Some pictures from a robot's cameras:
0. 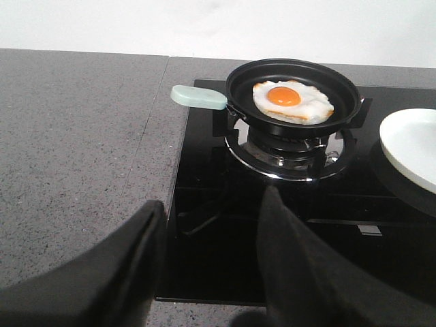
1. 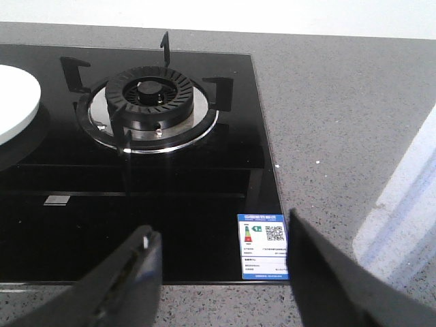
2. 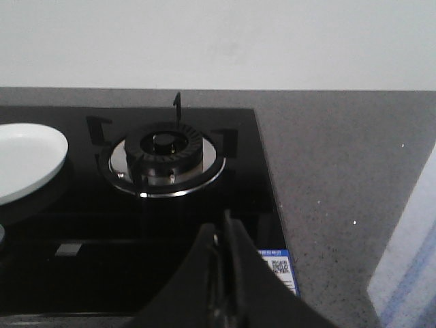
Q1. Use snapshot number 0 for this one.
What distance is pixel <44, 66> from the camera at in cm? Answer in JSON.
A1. {"estimate_cm": 64.4}

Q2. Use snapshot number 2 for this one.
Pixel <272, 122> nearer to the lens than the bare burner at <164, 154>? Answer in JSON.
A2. {"estimate": false}

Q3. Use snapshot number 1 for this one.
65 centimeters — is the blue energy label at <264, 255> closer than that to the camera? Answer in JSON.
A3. {"estimate": true}

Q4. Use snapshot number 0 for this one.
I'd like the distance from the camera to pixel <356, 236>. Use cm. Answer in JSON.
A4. {"estimate_cm": 35.1}

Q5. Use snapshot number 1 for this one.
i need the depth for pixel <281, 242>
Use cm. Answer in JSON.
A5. {"estimate_cm": 30.7}

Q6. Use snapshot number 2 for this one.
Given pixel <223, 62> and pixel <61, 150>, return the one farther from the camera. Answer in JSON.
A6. {"estimate": "pixel <223, 62>"}

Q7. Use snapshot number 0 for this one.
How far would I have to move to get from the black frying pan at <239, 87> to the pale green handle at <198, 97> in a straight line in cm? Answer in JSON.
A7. {"estimate_cm": 11.5}

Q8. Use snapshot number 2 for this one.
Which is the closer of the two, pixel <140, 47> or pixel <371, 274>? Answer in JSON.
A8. {"estimate": "pixel <371, 274>"}

